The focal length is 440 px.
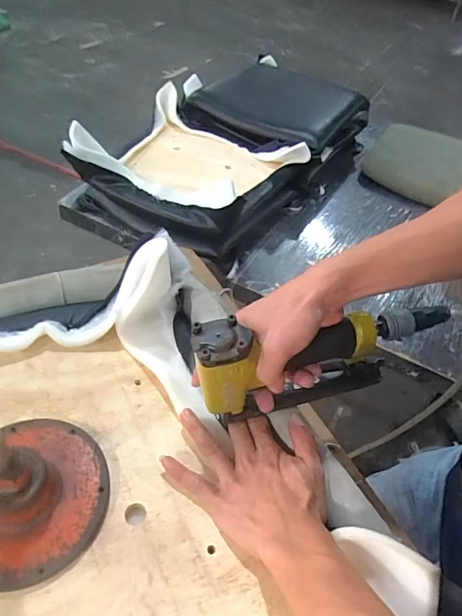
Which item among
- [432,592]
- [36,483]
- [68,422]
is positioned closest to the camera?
[432,592]

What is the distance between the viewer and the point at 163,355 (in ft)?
1.72

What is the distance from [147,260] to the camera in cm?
50.6

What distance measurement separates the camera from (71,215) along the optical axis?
49.65 inches

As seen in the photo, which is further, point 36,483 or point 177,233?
point 177,233

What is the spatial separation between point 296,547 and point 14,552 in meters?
0.23

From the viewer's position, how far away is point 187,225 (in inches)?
43.17

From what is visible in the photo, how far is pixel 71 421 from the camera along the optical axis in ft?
1.50

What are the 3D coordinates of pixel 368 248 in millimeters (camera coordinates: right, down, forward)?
(116, -50, 372)

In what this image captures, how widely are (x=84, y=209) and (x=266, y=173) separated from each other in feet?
1.70

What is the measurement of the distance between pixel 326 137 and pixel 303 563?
1.23 meters

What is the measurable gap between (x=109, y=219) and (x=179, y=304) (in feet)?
2.41

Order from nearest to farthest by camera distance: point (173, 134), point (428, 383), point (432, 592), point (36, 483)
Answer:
point (432, 592), point (36, 483), point (428, 383), point (173, 134)

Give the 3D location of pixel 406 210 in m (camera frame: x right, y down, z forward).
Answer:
(0.552, -0.305, 1.387)

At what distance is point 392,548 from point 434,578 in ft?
0.12

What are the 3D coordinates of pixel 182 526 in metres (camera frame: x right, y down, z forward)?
(-0.044, 0.198, 0.400)

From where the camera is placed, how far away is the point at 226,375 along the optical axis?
378 millimetres

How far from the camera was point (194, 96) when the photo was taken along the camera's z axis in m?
1.43

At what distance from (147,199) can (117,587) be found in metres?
0.89

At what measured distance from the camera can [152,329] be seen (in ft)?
1.80

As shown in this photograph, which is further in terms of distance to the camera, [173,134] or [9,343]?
[173,134]

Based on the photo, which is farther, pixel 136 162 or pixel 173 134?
pixel 173 134

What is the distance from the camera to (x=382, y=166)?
1510 mm
